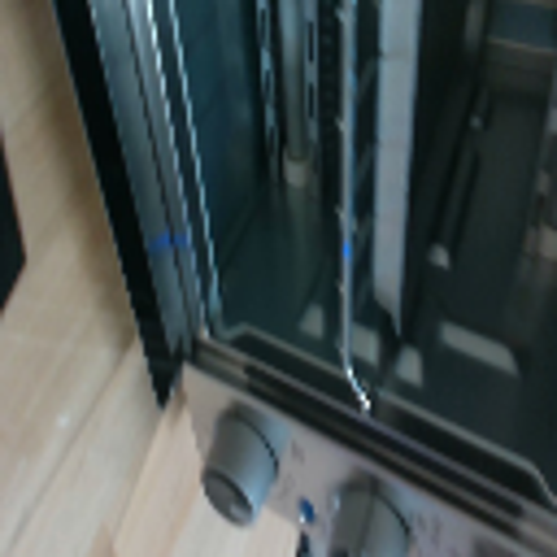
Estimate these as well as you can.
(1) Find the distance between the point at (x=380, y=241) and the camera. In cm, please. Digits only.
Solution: 20.8
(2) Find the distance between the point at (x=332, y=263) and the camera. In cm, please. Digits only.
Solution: 26.9
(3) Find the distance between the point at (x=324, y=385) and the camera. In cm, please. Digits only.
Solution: 23.3
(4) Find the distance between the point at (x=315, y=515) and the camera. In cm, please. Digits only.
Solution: 26.2
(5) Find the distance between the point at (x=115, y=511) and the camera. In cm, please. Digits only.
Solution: 26.6
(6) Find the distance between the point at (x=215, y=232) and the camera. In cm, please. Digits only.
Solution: 26.6
